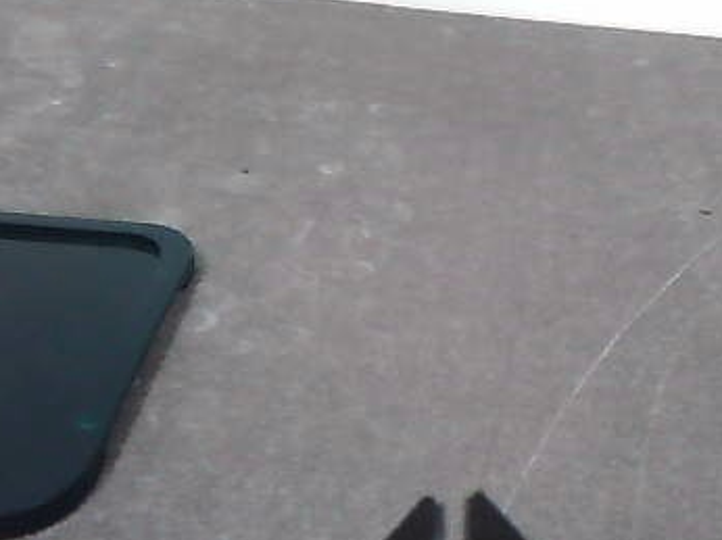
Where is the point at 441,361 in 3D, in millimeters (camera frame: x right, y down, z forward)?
(29, 33, 335)

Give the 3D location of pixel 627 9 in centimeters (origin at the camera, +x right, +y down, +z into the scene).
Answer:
(18.6, -18.3, 65.2)

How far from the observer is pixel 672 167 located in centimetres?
48.1

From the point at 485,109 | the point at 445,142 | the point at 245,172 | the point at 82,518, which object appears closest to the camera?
the point at 82,518

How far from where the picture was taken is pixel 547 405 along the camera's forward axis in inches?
12.46

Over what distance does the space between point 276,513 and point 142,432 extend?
0.055 m

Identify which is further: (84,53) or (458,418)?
(84,53)

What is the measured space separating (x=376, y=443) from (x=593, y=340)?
101 millimetres

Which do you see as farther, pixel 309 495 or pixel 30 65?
pixel 30 65

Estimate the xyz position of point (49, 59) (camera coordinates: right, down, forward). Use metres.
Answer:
(-0.175, -0.119, 0.557)

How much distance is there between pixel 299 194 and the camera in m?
0.435

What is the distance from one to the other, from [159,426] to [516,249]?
175mm

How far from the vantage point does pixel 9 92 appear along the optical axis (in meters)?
0.514

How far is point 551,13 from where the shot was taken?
0.661 metres

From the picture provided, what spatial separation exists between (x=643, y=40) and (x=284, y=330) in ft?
1.390

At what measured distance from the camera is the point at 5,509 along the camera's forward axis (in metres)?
0.264

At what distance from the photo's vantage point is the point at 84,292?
14.14 inches

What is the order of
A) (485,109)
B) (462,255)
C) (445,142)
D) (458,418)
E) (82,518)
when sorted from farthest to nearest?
1. (485,109)
2. (445,142)
3. (462,255)
4. (458,418)
5. (82,518)

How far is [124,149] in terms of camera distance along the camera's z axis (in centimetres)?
46.6

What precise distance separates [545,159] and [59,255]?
0.788ft

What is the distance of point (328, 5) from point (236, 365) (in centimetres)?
40.9

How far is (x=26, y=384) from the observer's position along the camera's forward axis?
313 millimetres
